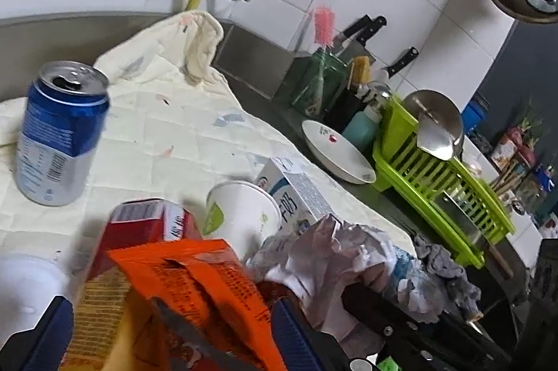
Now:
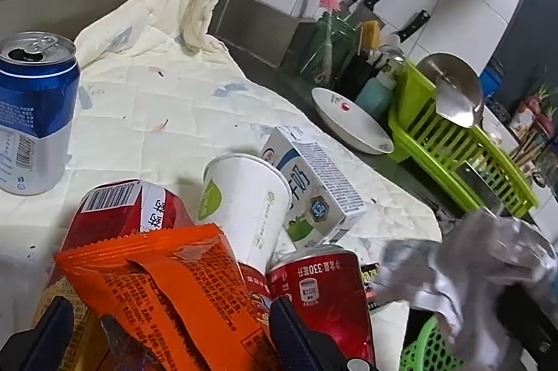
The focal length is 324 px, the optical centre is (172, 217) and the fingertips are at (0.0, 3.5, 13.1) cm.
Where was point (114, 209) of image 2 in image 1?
[142, 222]
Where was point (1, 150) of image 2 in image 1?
[33, 163]
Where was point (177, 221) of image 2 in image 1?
[191, 235]
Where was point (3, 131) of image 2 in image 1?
[38, 147]
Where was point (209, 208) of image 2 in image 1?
[213, 226]
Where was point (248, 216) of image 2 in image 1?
[245, 234]
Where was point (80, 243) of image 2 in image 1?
[116, 246]
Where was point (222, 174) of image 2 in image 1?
[224, 197]
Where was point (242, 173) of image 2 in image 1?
[241, 197]
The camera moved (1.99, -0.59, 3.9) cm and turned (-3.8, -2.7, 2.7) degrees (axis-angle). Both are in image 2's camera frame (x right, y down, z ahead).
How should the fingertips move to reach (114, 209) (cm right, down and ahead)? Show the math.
In image 1: (142, 222)
Lens distortion: small
Corrected for the turn = (142, 222) rotated by (3.8, 2.7, -2.7) degrees = (157, 202)
Disparity in x = 157 - 114 = 43 px
Pixels from centre = 157 - 172 = -15 px
Depth = (focal length * move right - pixels from centre * move ahead) / disparity = (324 * 1.99 - (-15) * 3.9) / 43 = (644.76 - (-58.5)) / 43 = 703.26 / 43 = 16.4 cm
Right of the camera = (x - centre x) * depth / focal length = (114 - 172) * 16.4 / 324 = -2.9 cm
Down from the camera = (y - centre y) * depth / focal length = (209 - 217) * 16.4 / 324 = -0.4 cm
Offset = (right, down, depth) - fingertips = (-2.9, -0.4, 16.4) - (0.0, 3.5, 13.1) = (-2.9, -3.9, 3.3) cm
Between the fingers? no
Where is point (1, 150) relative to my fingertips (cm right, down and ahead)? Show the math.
In image 1: (33, 163)
Lens distortion: too large to triangulate
Estimated depth ≈ 20.3 cm
Right of the camera ≈ -12.1 cm
Down from the camera ≈ -4.8 cm
Offset = (right, down, depth) - fingertips = (-12.1, -4.8, 20.3) - (0.0, 3.5, 13.1) = (-12.1, -8.3, 7.2) cm
Between the fingers? no
